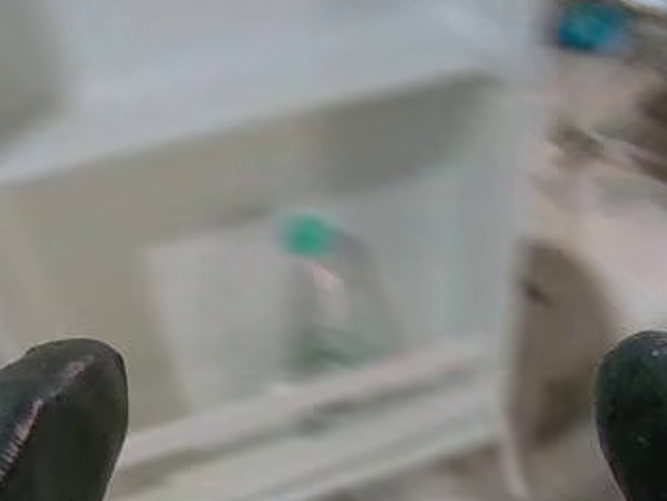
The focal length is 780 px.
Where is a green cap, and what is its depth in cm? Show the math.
Pixel: (306, 234)
Opposite edges: (283, 235), (333, 235)
Span in pixels = 333 - 283 = 50 px
Actual span ~ 3.9 cm
Depth = focal length * actual span / span in pixels = 780 * 3.9 / 50 = 60.8 cm
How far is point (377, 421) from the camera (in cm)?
63.3
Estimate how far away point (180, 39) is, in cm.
46.5
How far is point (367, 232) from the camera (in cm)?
60.2
